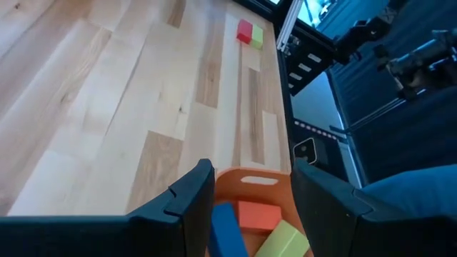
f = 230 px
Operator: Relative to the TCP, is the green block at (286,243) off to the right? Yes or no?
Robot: yes
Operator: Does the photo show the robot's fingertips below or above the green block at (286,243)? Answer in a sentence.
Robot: In the photo, the robot's fingertips are above the green block at (286,243).
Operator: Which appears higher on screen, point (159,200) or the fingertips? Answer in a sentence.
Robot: In the picture, the fingertips appear higher than point (159,200).
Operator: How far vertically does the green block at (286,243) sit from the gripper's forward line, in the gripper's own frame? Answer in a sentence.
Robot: The green block at (286,243) is 13.9cm down.
